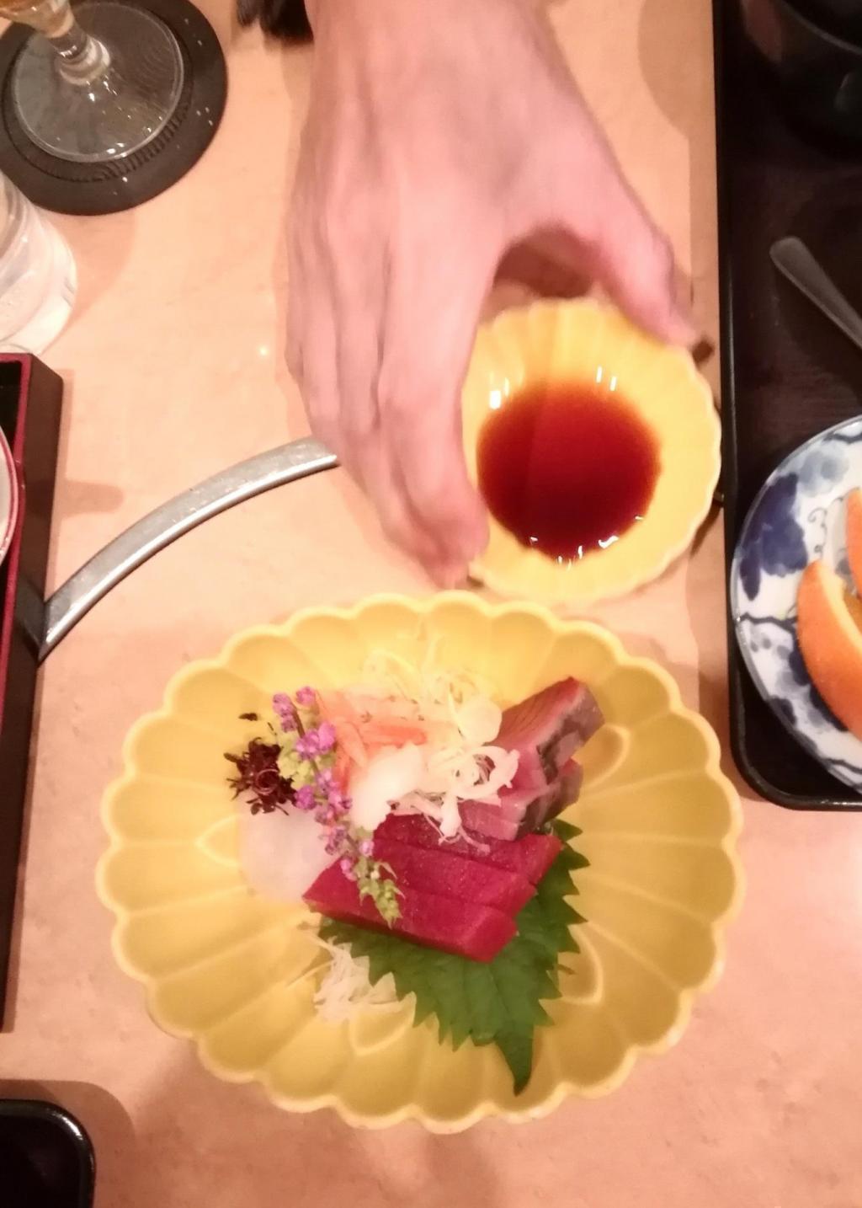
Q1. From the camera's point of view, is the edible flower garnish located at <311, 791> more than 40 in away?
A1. no

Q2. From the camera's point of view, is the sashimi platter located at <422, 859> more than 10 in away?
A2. yes

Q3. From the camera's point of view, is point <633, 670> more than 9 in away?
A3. yes

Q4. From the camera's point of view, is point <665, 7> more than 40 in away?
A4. no

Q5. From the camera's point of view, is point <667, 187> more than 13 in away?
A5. yes

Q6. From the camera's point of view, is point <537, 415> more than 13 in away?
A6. yes

